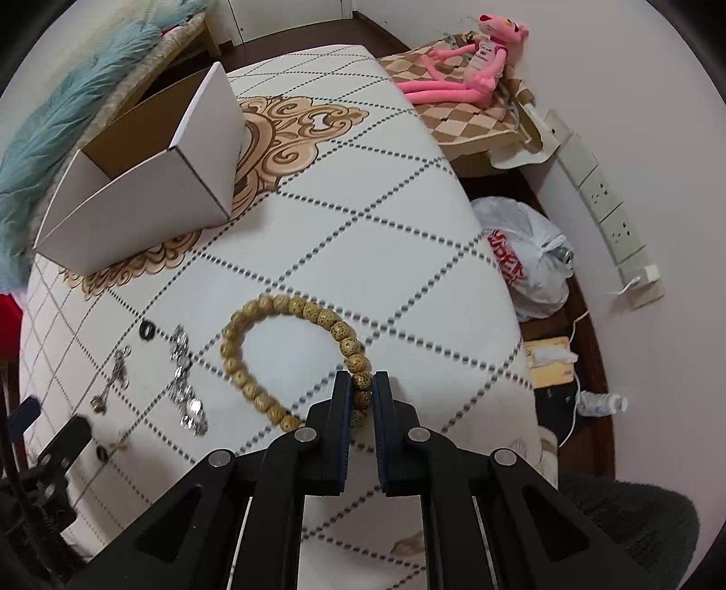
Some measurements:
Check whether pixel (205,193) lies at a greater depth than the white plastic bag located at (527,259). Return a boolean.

false

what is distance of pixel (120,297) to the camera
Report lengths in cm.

15.5

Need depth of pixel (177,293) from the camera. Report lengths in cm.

15.1

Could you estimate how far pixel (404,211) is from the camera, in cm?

15.6

